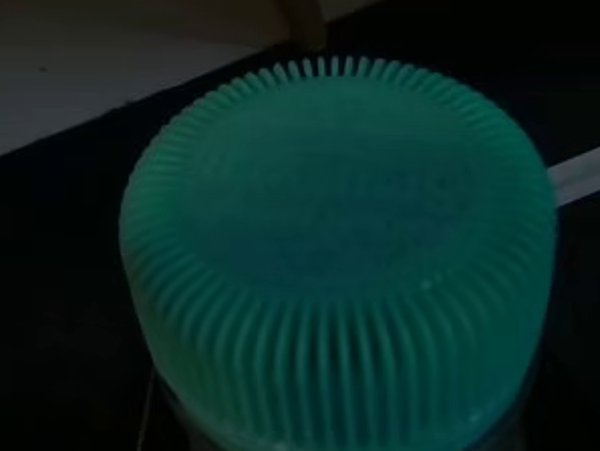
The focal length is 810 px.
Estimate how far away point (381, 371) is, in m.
0.061
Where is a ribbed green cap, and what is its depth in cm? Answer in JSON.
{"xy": [339, 264], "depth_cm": 6.2}
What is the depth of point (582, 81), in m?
0.626
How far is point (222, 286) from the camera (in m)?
0.062
